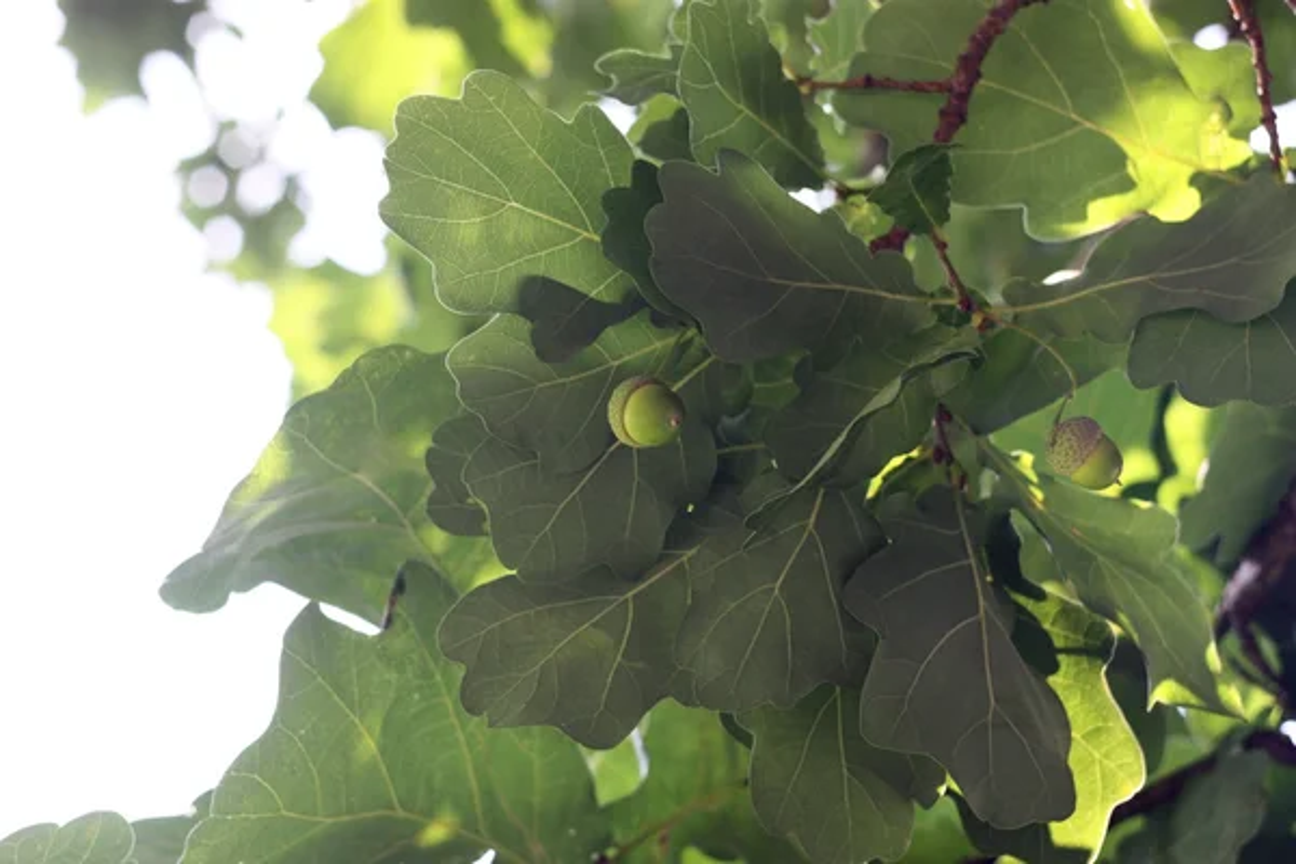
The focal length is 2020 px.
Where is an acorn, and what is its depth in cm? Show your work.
Pixel: (1083, 452)
Opposite edges: (1053, 430), (1119, 480)
Apparent size = √((1119 - 1053)² + (480 - 430)²) = 83 px
True size ≈ 2.1 cm
Distance = focal length × true size / apparent size = 2020 × 2.1 / 83 = 51.1 cm
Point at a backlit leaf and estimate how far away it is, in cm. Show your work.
Pixel: (335, 493)
Opposite edges: (210, 610), (452, 381)
Apparent size = √((452 - 210)² + (610 - 381)²) = 333 px
True size ≈ 9.5 cm
Distance = focal length × true size / apparent size = 2020 × 9.5 / 333 = 57.6 cm
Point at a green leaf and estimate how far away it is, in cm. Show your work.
Pixel: (960, 670)
Opposite edges: (891, 515), (1024, 821)
Apparent size = √((1024 - 891)² + (821 - 515)²) = 334 px
True size ≈ 8.0 cm
Distance = focal length × true size / apparent size = 2020 × 8.0 / 334 = 48.4 cm
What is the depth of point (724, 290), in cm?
46.6
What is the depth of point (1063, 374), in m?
0.52
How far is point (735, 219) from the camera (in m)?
0.46
